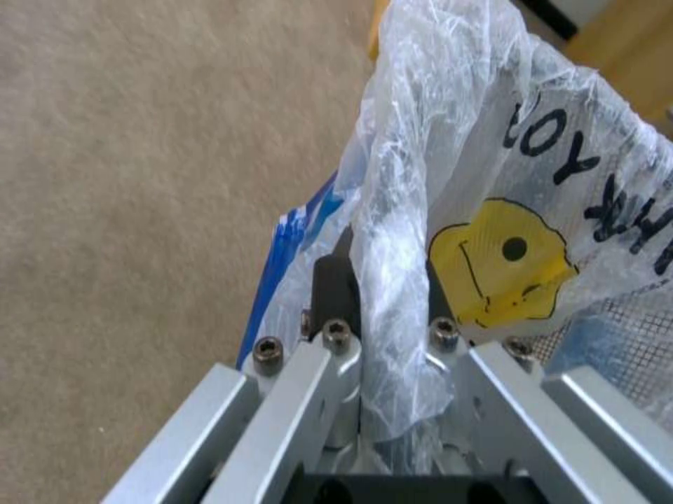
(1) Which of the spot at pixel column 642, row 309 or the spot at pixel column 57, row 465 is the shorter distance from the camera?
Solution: The spot at pixel column 642, row 309
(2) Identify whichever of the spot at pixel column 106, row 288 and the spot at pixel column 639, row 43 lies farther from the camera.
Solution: The spot at pixel column 639, row 43
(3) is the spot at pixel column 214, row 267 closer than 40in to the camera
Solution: Yep
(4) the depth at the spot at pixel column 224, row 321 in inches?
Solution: 17.1in
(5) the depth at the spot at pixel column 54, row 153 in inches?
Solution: 16.1in
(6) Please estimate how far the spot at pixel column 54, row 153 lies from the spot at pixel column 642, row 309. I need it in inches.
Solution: 22.4in
